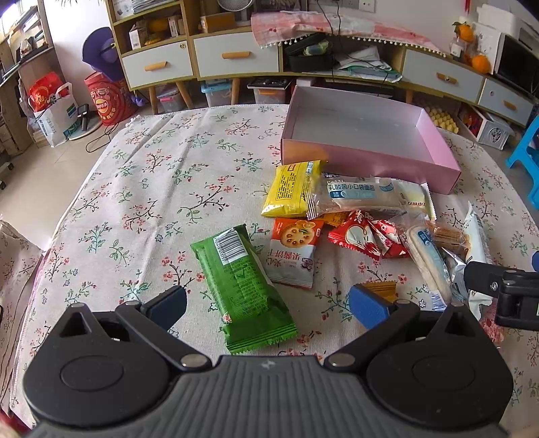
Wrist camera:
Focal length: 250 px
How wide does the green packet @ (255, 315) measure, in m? 0.04 metres
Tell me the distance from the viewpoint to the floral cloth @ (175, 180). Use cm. 32 centimetres
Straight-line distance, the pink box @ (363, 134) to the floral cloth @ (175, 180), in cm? 31 centimetres
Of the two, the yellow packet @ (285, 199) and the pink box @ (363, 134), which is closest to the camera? the yellow packet
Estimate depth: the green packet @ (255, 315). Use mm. 173 millimetres
